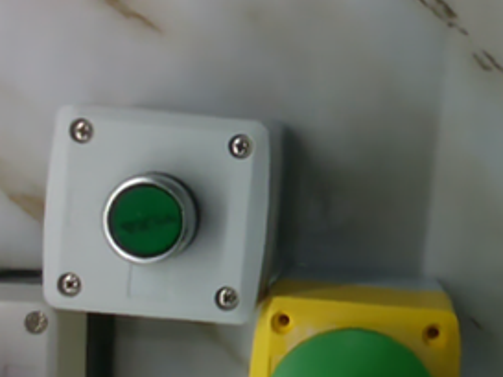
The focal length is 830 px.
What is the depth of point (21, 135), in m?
0.35
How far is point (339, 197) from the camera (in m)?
0.35
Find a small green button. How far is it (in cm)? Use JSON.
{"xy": [144, 219], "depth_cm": 26.6}
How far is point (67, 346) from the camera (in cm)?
29.4
